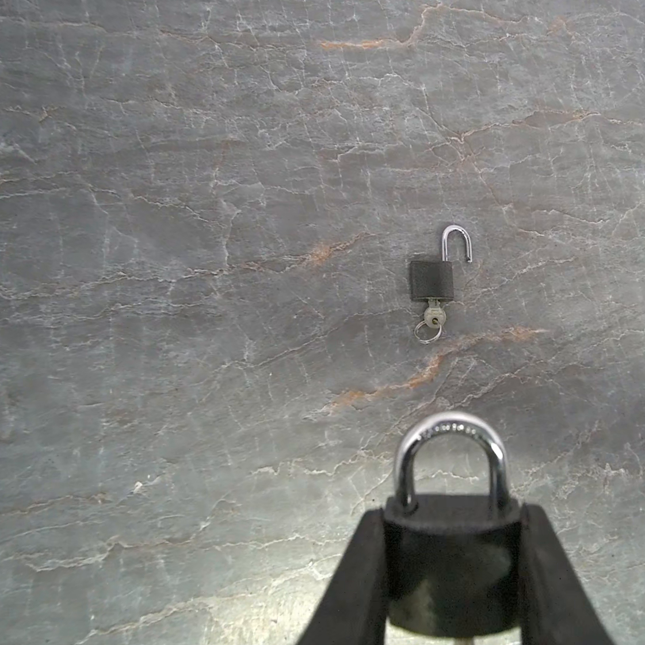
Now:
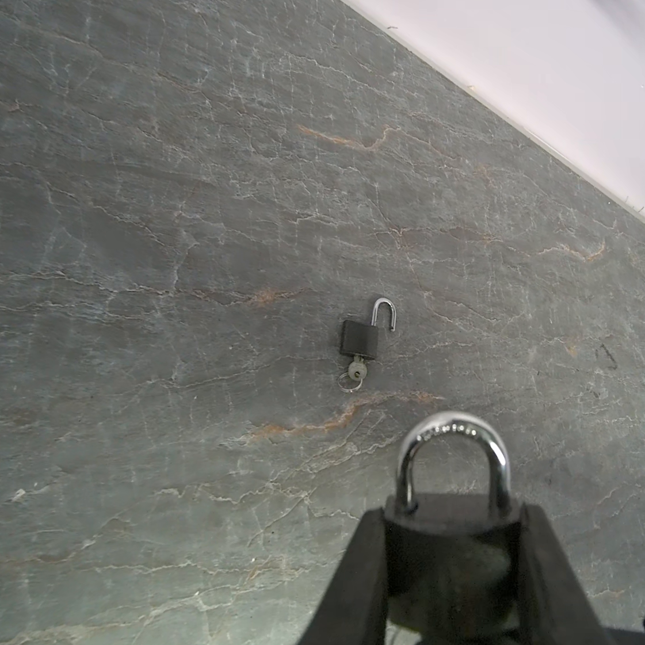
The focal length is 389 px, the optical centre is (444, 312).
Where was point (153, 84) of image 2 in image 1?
[159, 45]
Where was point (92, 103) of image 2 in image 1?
[108, 87]
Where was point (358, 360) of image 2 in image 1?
[434, 304]
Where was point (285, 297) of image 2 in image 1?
[340, 250]
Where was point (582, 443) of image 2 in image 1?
out of view
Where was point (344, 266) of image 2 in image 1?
[400, 197]
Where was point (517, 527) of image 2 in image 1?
on the gripper
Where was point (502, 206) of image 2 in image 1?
[593, 67]
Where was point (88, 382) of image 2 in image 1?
[171, 376]
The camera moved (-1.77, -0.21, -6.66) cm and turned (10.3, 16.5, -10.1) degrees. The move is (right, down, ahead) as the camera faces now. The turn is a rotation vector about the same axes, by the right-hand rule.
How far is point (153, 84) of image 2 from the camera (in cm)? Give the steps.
Match in image 1: (159, 45)
Lens distortion: small, but non-square pixels can throw off triangulation
Estimated depth ≈ 31.6 cm
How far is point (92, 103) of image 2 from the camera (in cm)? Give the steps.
Match in image 1: (108, 87)
Lens distortion: small, but non-square pixels can throw off triangulation
Estimated depth ≈ 28.8 cm
